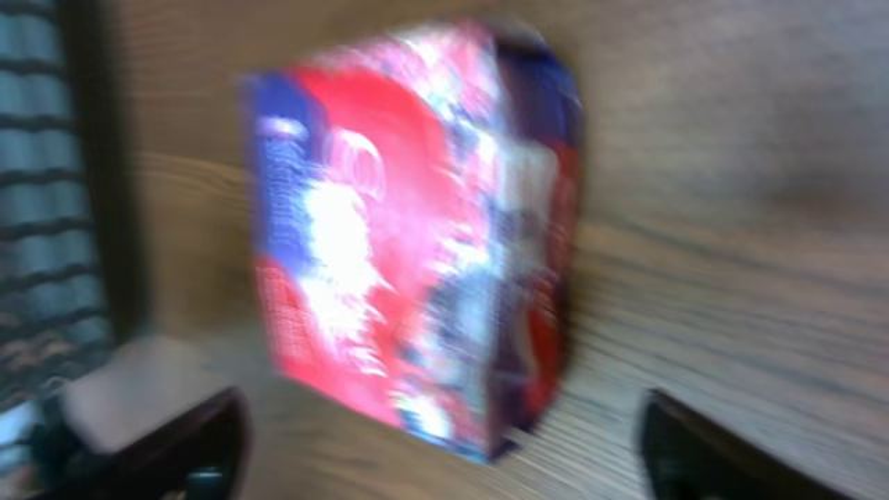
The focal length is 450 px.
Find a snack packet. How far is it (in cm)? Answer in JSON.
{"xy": [414, 129], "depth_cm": 12.5}
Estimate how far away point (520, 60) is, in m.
0.12
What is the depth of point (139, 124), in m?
0.35
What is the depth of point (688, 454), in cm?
7.6
